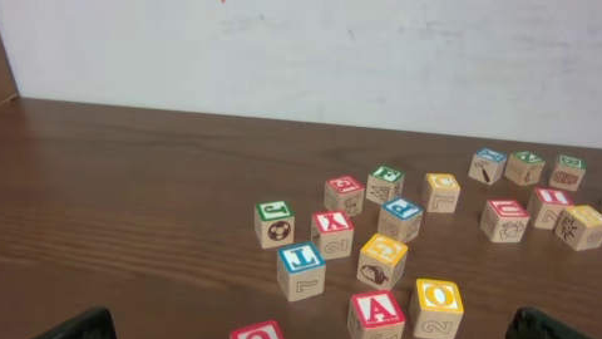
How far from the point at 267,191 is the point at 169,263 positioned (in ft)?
0.46

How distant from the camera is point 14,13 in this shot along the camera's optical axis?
2.035 feet

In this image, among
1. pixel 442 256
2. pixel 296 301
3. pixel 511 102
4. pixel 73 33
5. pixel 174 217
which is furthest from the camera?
pixel 73 33

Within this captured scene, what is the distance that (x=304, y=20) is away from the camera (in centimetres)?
56.3

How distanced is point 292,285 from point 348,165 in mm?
234

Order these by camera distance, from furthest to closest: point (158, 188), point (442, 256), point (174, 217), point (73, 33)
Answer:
point (73, 33) → point (158, 188) → point (174, 217) → point (442, 256)

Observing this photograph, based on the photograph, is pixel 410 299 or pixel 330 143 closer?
pixel 410 299

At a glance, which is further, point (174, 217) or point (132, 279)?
point (174, 217)

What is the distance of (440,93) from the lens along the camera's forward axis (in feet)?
1.91

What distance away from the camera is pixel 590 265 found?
14.24 inches

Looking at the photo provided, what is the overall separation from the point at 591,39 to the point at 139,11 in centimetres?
61.1

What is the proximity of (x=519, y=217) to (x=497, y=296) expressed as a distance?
8.7 cm

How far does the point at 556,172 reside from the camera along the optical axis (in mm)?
474

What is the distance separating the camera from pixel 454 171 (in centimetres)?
50.7

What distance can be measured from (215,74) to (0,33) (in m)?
0.34

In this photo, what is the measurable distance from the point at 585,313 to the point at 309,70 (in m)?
0.44

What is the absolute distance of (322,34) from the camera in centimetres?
56.8

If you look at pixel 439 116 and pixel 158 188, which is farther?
pixel 439 116

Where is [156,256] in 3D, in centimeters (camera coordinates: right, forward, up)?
(-12.6, 35.3, -7.6)

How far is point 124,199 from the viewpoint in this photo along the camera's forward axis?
16.89 inches

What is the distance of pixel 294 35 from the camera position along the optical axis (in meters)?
0.57

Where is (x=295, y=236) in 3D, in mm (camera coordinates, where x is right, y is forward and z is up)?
(-5, 384, -64)

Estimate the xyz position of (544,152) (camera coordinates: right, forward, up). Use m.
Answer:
(0.344, 0.566, 0.024)
